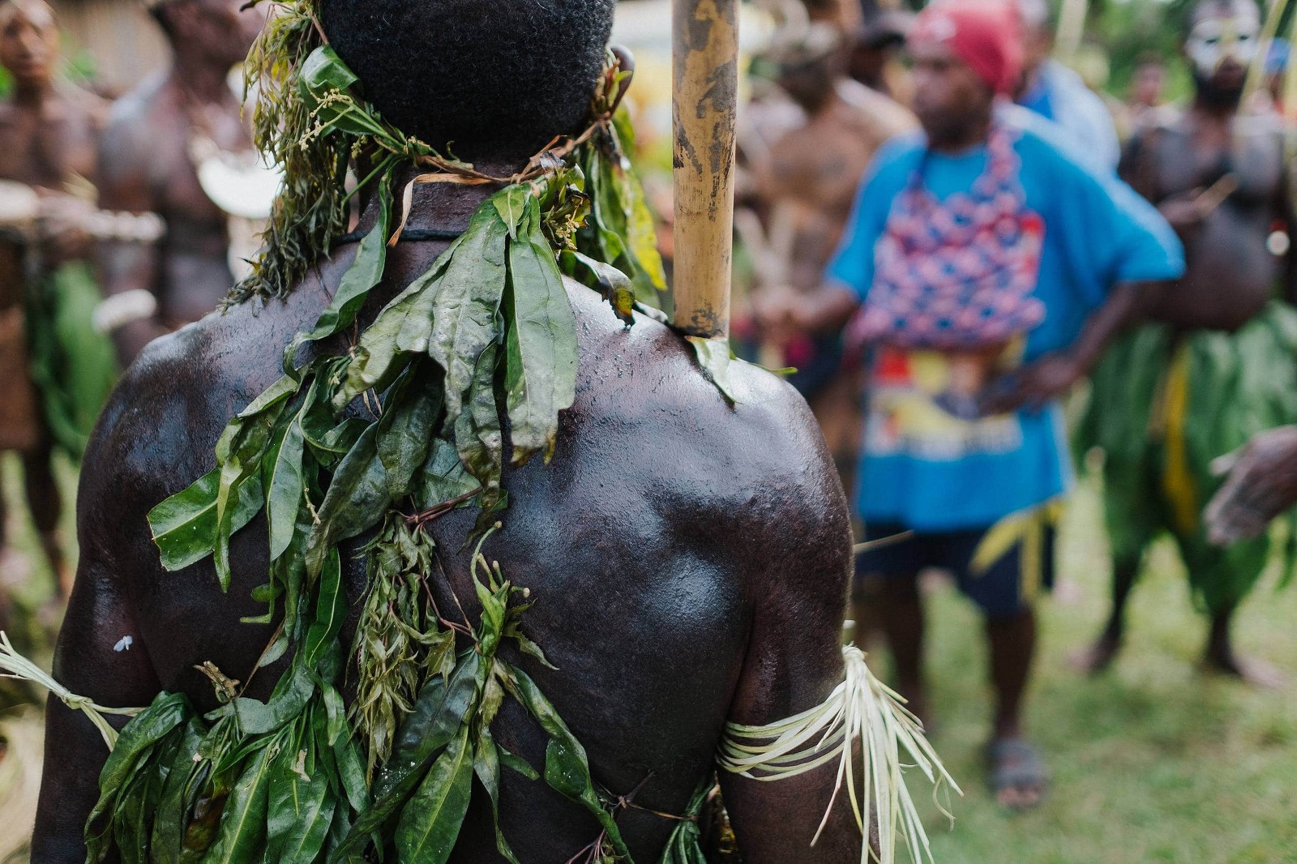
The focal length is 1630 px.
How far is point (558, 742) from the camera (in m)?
1.413
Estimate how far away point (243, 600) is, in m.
1.445
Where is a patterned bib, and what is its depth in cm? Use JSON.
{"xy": [959, 263], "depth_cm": 281.0}
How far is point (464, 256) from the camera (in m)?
1.388
